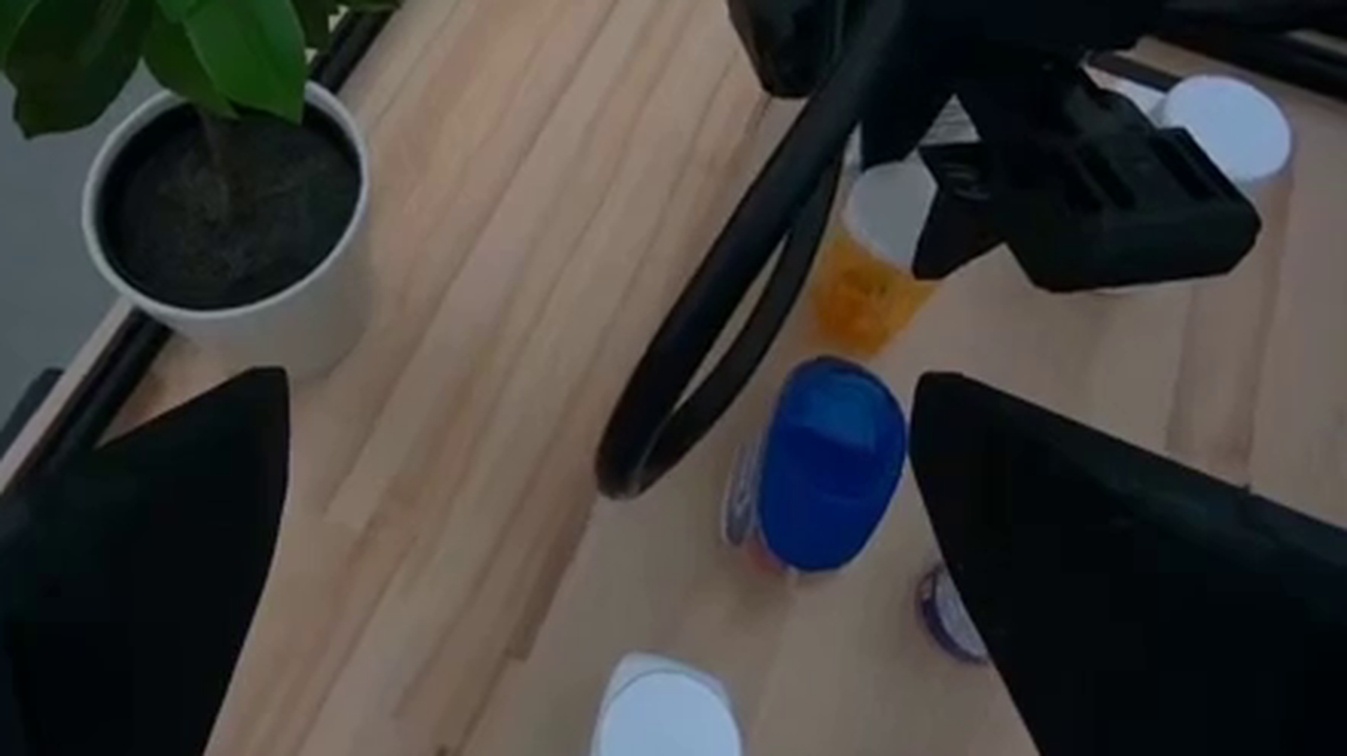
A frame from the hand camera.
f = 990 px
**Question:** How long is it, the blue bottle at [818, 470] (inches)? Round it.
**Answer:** 3 inches

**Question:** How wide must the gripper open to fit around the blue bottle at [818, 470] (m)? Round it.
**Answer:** 0.04 meters

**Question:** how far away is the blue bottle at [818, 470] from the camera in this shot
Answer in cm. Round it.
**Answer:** 30 centimeters

